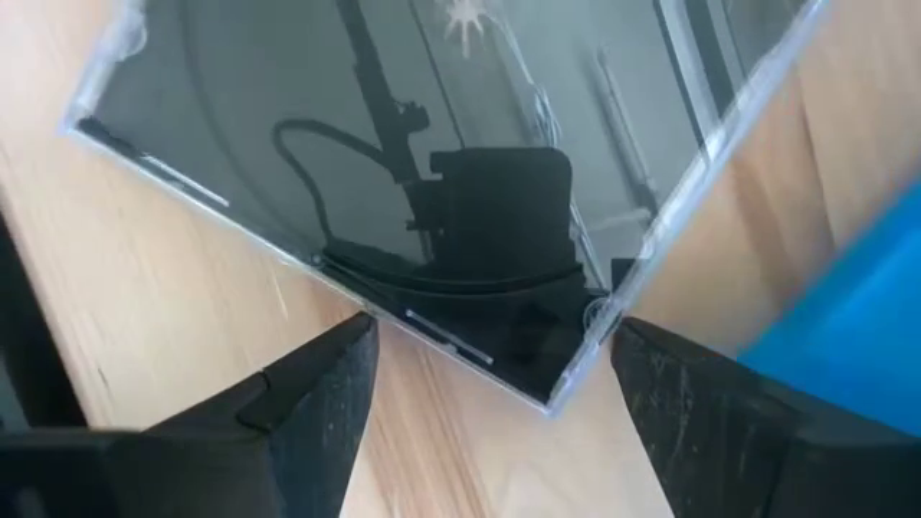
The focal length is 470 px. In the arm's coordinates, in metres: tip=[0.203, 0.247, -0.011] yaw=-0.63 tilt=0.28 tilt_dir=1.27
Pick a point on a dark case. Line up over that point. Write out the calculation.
Dark case: pixel (432, 160)
Going straight down, the gripper lands at: (506, 338)
Gap right in the picture ≈ -0.016 m
Gap up in the picture ≈ 0.041 m
Picture right, in the arm's axes = (cos(yaw), sin(yaw)) = (cos(-0.63), sin(-0.63)) = (0.808, -0.589)
Picture up, in the arm's axes = (-sin(yaw), cos(yaw)) = (0.589, 0.808)
Move = gap right × picture right + gap up × picture up = -0.016 × (0.808, -0.589) + 0.041 × (0.589, 0.808) = (0.011, 0.043) m
Target = tip + move = (0.203, 0.247) + (0.011, 0.043) = (0.214, 0.290) m
Distance to move = √(0.011² + 0.043²) = 0.044 m
Already lined up (within 0.02 m)? 0.044 ≥ 0.02, so no
